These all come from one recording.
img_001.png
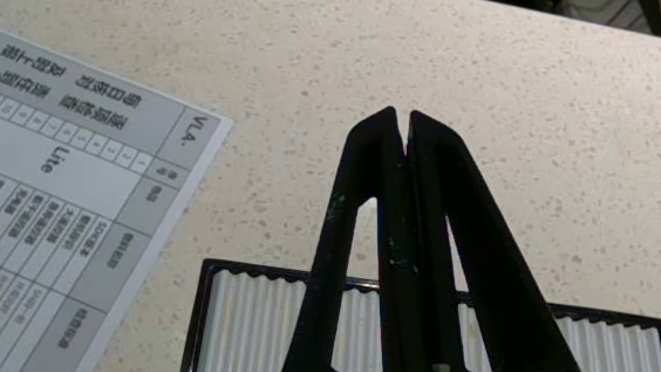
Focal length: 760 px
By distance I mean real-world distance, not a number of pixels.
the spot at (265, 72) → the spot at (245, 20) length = 4.1 cm
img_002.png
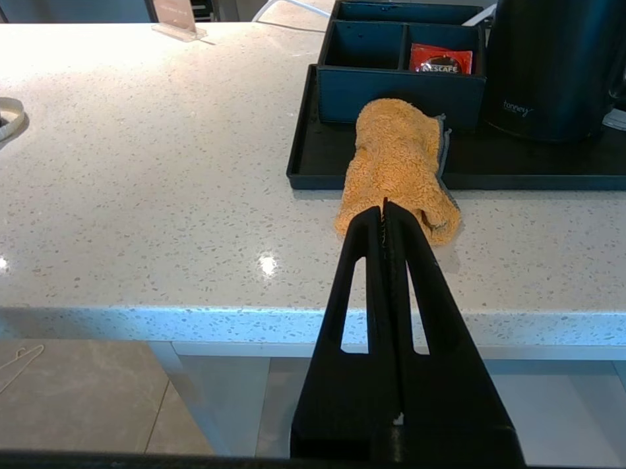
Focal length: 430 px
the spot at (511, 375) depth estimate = 97.0 cm
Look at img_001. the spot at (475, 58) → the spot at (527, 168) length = 8.3 cm
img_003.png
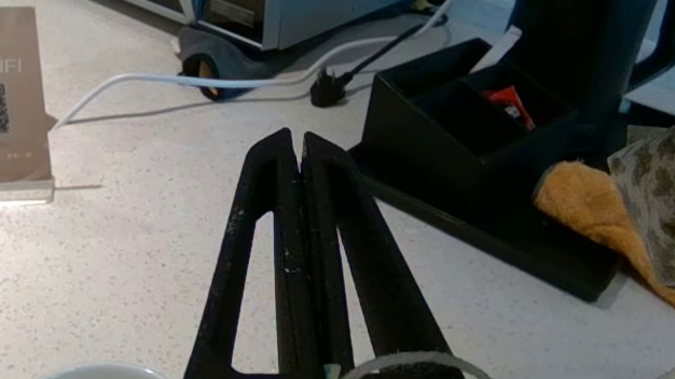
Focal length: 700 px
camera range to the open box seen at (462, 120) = 63.9 cm
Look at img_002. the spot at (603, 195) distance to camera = 33.2 cm
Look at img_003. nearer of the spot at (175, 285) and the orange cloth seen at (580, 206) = the spot at (175, 285)
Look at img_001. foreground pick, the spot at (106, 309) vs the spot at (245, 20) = the spot at (106, 309)
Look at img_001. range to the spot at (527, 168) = 42.9 cm
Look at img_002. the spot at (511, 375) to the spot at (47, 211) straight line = 98.3 cm
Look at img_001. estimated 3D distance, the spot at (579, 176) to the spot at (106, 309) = 26.4 cm
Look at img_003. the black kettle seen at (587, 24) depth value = 65.7 cm
